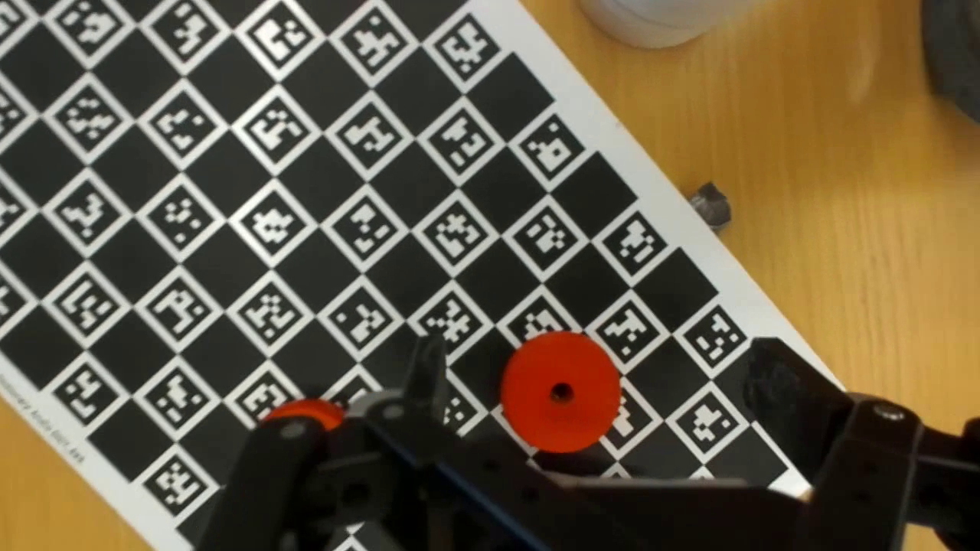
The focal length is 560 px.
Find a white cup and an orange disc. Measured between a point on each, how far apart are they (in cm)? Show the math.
White cup: pixel (654, 24), depth ≈ 16.9 cm
Orange disc: pixel (560, 387), depth ≈ 17.3 cm
Offset across the image ≈ 11.4 cm
Depth offset = 17.3 - 16.9 = 0.4 cm
Straight-line distance = √(offset across the image² + depth offset²) = √(11.4² + 0.4²) = 11.4 cm
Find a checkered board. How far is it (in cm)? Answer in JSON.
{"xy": [318, 178], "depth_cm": 17.2}
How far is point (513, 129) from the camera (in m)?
0.173
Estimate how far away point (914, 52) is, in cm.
20.2
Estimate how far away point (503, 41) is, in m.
0.170
